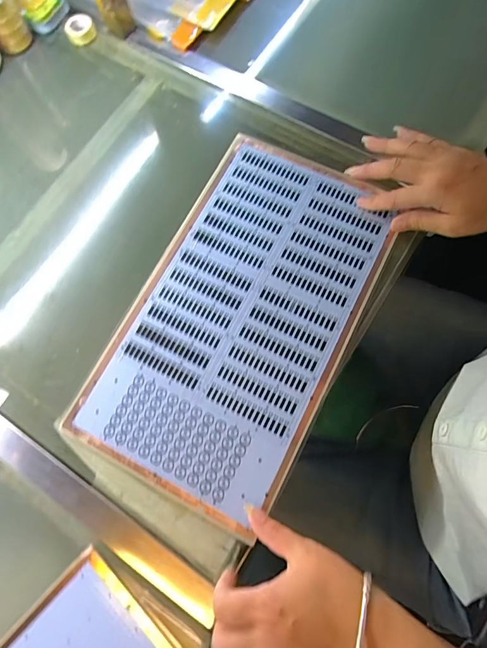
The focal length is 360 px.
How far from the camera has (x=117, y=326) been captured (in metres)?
0.389

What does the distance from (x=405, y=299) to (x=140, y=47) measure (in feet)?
1.678

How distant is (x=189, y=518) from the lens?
336 millimetres

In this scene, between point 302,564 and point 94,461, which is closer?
point 302,564

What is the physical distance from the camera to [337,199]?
1.383 feet

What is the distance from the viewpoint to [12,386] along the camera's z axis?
37.8cm

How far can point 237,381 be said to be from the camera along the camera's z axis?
1.206 feet

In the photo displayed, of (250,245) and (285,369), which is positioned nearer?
(285,369)

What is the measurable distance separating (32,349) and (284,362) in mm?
270

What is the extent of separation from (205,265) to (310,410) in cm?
19.4

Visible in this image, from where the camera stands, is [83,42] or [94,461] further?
[83,42]

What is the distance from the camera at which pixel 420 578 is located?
416 millimetres

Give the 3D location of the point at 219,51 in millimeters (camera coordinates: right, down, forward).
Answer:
(-45, -518, 683)

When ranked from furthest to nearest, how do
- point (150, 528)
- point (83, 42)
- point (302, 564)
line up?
point (83, 42), point (150, 528), point (302, 564)

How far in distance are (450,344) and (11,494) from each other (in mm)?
579

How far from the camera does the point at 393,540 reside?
429 millimetres

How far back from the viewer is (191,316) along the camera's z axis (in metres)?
0.389

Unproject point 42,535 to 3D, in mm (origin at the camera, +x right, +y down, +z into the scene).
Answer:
(-192, 201, 343)

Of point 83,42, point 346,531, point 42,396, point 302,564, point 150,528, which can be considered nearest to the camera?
point 302,564

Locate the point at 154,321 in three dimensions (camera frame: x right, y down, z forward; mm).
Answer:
(-97, -3, 388)

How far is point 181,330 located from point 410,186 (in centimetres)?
28.4

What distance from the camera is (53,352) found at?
38.4cm

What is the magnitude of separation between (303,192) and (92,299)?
0.889 feet
